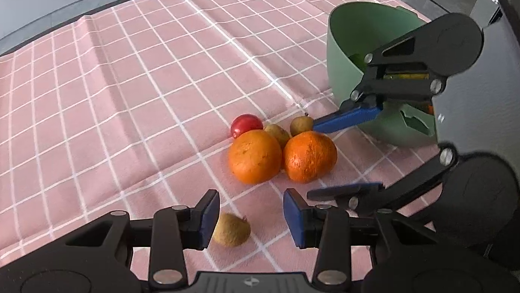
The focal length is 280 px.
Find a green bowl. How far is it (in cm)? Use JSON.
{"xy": [362, 36], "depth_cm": 32.5}
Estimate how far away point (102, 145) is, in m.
0.243
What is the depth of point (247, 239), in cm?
20.4
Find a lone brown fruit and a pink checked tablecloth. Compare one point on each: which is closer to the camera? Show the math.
Lone brown fruit: pixel (232, 230), depth ≈ 18.6 cm
Pink checked tablecloth: pixel (98, 103), depth ≈ 27.4 cm
Compare the depths: 18.6 < 27.4
Closer: lone brown fruit
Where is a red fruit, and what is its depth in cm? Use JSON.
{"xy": [245, 123], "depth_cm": 24.6}
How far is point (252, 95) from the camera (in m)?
0.296
